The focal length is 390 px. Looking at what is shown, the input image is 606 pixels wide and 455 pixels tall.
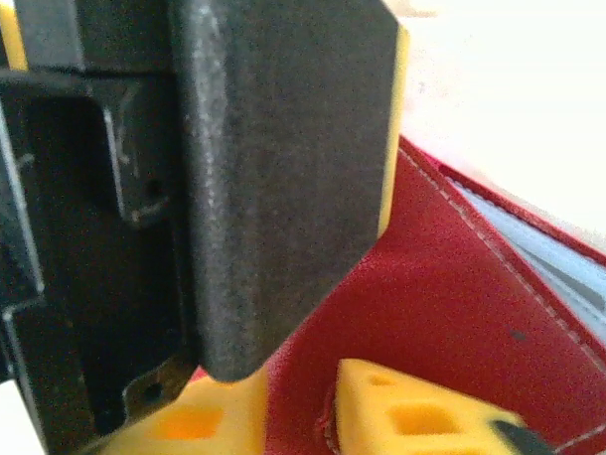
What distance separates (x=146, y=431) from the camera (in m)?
0.06

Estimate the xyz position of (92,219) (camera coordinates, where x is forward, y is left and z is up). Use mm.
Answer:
(39, 21, 1)

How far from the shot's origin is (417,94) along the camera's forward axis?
4.45 inches

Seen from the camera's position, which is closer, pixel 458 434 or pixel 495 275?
pixel 458 434

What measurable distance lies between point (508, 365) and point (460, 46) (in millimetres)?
85

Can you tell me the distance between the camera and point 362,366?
85 millimetres

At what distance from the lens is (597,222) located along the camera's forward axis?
0.09 m

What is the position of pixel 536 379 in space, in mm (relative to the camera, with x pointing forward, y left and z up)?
(86, -52, -34)

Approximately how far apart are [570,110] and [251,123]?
3.49 inches

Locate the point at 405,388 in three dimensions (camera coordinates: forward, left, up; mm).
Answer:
(75, -20, -31)

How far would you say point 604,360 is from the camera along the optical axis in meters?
0.08

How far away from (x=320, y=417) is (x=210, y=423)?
0.129 feet

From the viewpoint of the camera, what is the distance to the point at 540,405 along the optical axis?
3.35 inches

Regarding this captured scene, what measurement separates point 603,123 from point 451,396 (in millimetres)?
73

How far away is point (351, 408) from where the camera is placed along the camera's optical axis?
0.08 metres

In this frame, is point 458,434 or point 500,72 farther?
point 500,72

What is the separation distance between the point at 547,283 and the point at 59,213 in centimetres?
9.7

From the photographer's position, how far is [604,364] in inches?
3.28

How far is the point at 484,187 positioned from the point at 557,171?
1.7 centimetres

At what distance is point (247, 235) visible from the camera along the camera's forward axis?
0.154 feet

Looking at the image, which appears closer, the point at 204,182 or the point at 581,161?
the point at 204,182
